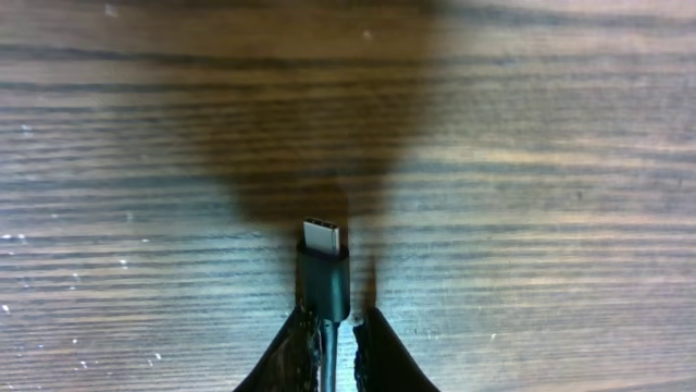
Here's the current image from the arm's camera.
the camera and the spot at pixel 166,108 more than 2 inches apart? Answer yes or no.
Yes
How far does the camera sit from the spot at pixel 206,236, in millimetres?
81 millimetres
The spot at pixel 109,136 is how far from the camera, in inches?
2.6 inches
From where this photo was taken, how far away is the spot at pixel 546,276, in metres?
0.095 metres
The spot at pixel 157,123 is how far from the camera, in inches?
2.6 inches
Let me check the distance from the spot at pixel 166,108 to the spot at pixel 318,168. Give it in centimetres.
3.0 centimetres
